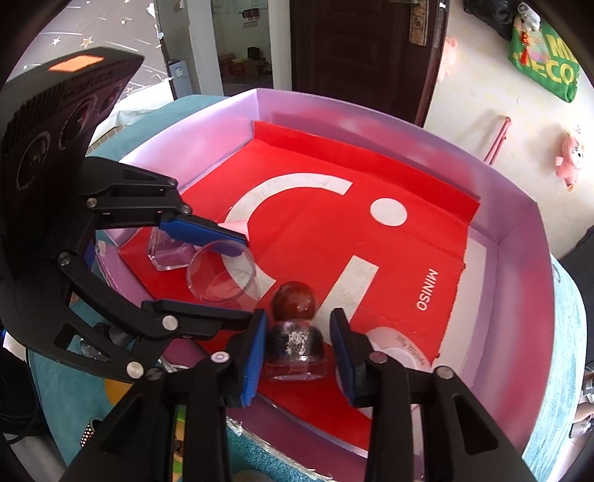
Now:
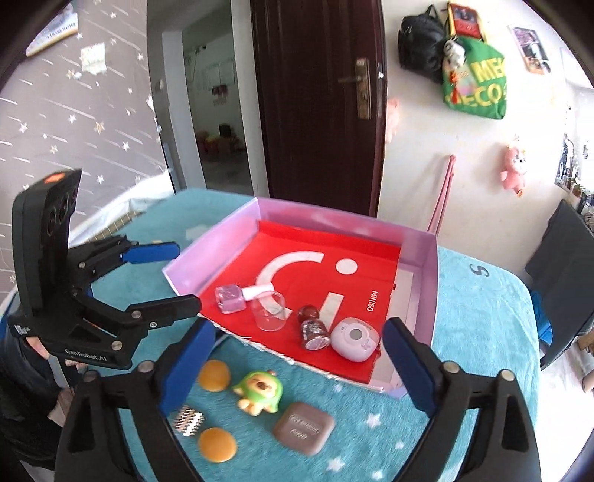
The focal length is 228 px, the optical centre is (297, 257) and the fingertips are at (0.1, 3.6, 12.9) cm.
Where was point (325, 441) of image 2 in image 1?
out of view
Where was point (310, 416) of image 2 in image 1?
out of view
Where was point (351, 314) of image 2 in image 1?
[386, 311]
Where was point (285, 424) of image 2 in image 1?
out of view
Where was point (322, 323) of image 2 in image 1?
[317, 334]
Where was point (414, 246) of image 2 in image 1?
[489, 204]
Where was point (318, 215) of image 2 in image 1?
[350, 123]
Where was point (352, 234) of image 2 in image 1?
[404, 159]
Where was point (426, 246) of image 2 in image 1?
[504, 211]
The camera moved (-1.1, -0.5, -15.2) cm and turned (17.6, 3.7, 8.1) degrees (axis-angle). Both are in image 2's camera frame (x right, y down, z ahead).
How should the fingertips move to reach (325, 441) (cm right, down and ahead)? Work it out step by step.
In image 1: out of view, so can't triangulate
Depth ≈ 15.4 cm
Right of the camera ≈ 2.5 cm
Down from the camera ≈ 16.5 cm
Offset = (right, down, depth) - fingertips = (2.5, 16.5, 15.4) - (0.1, 3.6, 12.9) = (2.4, 12.9, 2.5) cm
Would closing now pinch that exact spot? no
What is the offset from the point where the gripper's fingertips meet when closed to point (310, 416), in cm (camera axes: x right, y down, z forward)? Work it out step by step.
In image 1: out of view, so can't triangulate
Depth ≈ 17.2 cm
Right of the camera ≈ 1.2 cm
Down from the camera ≈ 14.6 cm
Offset = (right, down, depth) - fingertips = (1.2, 14.6, 17.2) - (0.1, 3.6, 12.9) = (1.1, 11.0, 4.3) cm
Would closing now pinch that exact spot? no
